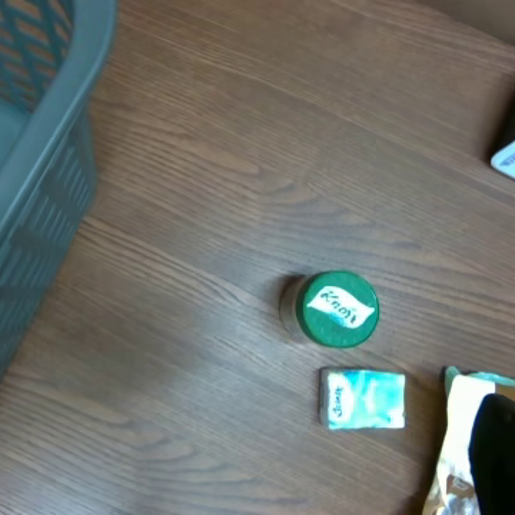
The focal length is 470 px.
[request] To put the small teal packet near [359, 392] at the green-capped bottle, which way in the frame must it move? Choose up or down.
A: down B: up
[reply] B
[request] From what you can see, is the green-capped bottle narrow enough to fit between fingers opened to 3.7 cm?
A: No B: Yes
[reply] A
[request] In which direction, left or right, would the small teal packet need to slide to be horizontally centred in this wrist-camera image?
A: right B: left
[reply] B
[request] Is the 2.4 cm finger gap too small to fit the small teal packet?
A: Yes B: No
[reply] A
